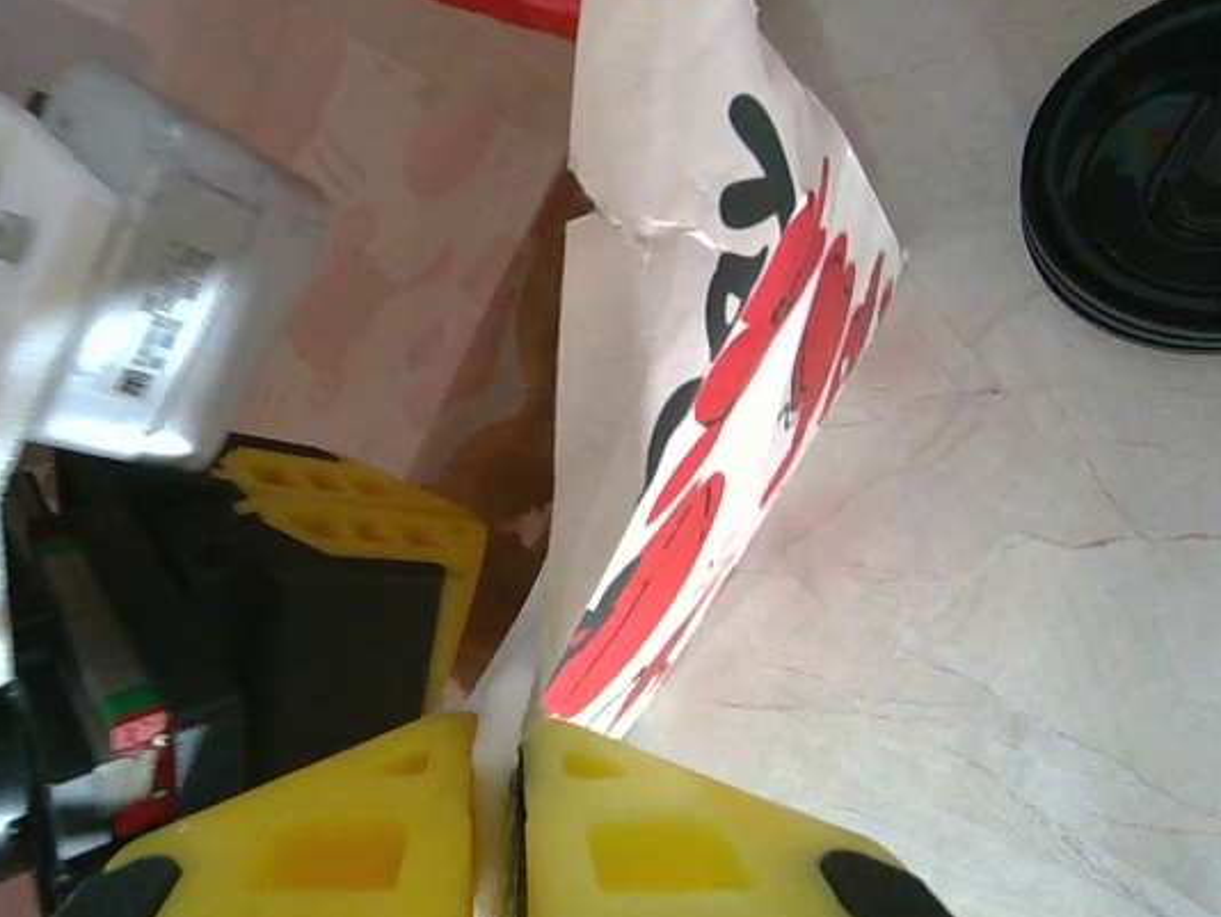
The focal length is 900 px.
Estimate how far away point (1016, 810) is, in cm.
27.8
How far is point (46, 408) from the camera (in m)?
0.107
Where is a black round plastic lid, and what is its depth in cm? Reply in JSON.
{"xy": [1126, 145], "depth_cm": 23.8}
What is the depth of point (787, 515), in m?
0.323
